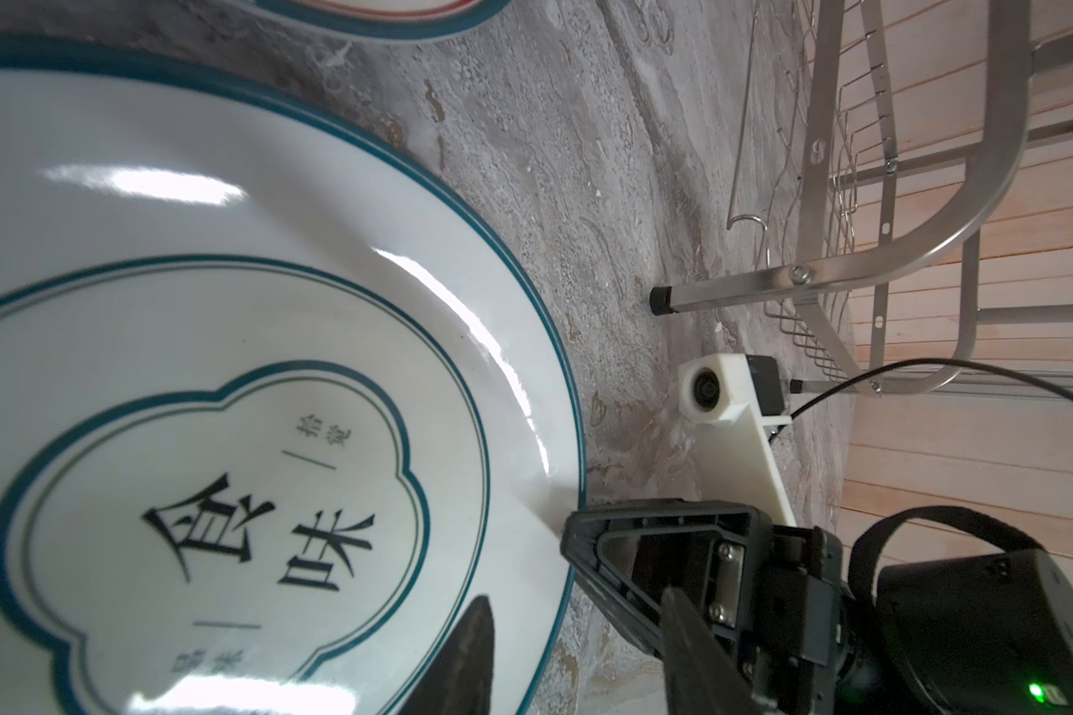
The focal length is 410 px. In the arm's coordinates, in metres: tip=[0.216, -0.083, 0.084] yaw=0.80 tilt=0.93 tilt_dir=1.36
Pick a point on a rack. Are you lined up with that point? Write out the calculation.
Rack: pixel (804, 277)
Where the gripper would land if lowered straight down: (430, 533)
Offset right in the picture ≈ 0.138 m
Offset up in the picture ≈ 0.089 m
Picture right, in the arm's axes = (cos(yaw), sin(yaw)) = (cos(0.80), sin(0.80)) = (0.697, 0.717)
Picture up, in the arm's axes = (-sin(yaw), cos(yaw)) = (-0.717, 0.697)
Move = offset right * picture right + offset up * picture up = 0.138 * (0.697, 0.717) + 0.089 * (-0.717, 0.697) = (0.032, 0.161) m
New position = tip + move = (0.216, -0.083) + (0.032, 0.161) = (0.248, 0.078) m
Length of the move = sqrt(0.032^2 + 0.161^2) = 0.164 m
Lined up (within 0.02 m)? 0.164 >= 0.02, so no
